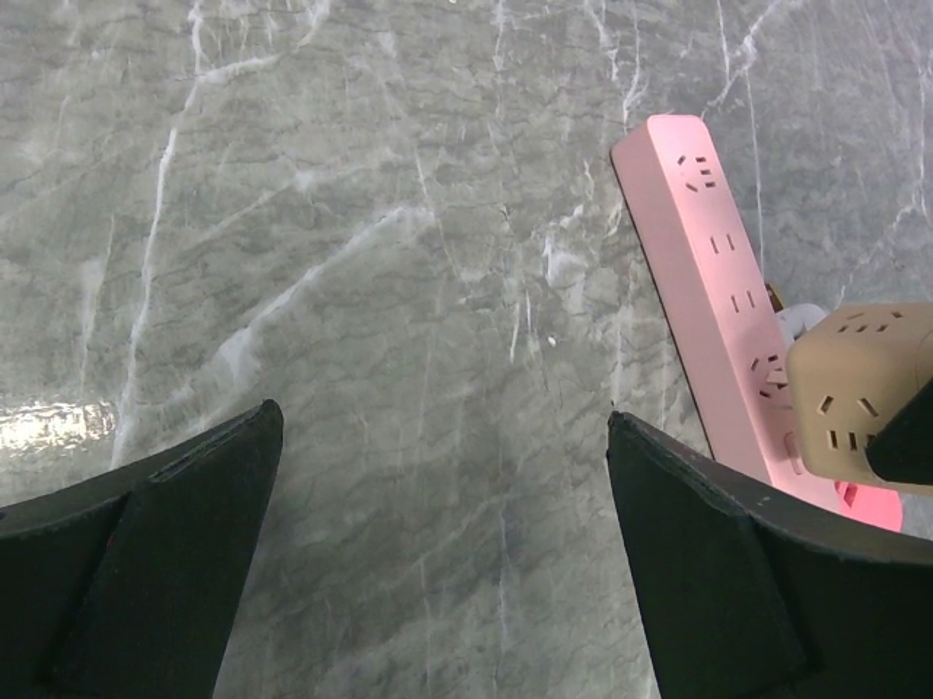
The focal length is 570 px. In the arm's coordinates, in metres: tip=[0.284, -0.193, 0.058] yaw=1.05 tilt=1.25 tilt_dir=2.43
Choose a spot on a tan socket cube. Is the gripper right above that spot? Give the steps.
Tan socket cube: pixel (863, 363)
Where the gripper would land: (377, 443)
Gap right in the image ~ 0.140 m
Gap up in the image ~ 0.029 m
Image right, in the arm's axes = (cos(yaw), sin(yaw)) = (cos(1.05), sin(1.05)) = (0.498, 0.867)
Image up, in the arm's axes = (-sin(yaw), cos(yaw)) = (-0.867, 0.498)
Move = gap right * image right + gap up * image up = 0.140 * (0.498, 0.867) + 0.029 * (-0.867, 0.498) = (0.045, 0.136) m
Target = tip + move = (0.284, -0.193) + (0.045, 0.136) = (0.329, -0.057) m
Distance to move = sqrt(0.045**2 + 0.136**2) = 0.143 m
Lined up (within 0.02 m)? 0.143 >= 0.02, so no
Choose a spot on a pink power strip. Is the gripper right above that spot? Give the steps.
Pink power strip: pixel (681, 204)
Where the gripper would land: (377, 443)
Gap right in the image ~ 0.121 m
Gap up in the image ~ 0.112 m
Image right, in the arm's axes = (cos(yaw), sin(yaw)) = (cos(1.05), sin(1.05)) = (0.498, 0.867)
Image up, in the arm's axes = (-sin(yaw), cos(yaw)) = (-0.867, 0.498)
Move = gap right * image right + gap up * image up = 0.121 * (0.498, 0.867) + 0.112 * (-0.867, 0.498) = (-0.037, 0.161) m
Target = tip + move = (0.284, -0.193) + (-0.037, 0.161) = (0.247, -0.032) m
Distance to move = sqrt((-0.037)**2 + 0.161**2) = 0.165 m
Lined up (within 0.02 m)? 0.165 >= 0.02, so no
